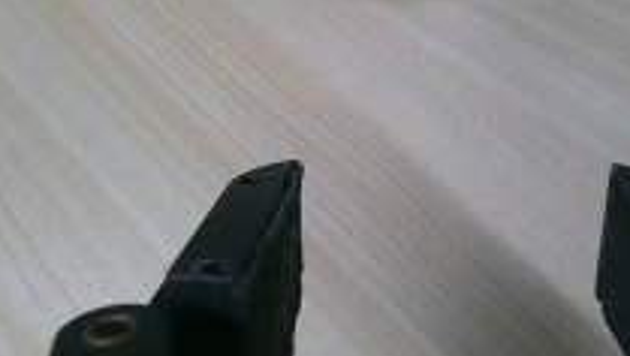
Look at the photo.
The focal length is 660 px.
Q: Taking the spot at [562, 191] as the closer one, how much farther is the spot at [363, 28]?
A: 1.1 inches
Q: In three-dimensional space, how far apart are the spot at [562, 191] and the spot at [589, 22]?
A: 1.7 inches
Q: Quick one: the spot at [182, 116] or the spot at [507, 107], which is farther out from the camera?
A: the spot at [182, 116]
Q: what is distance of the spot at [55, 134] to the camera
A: 7.3 inches
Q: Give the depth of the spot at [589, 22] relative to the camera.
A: 5.9 inches
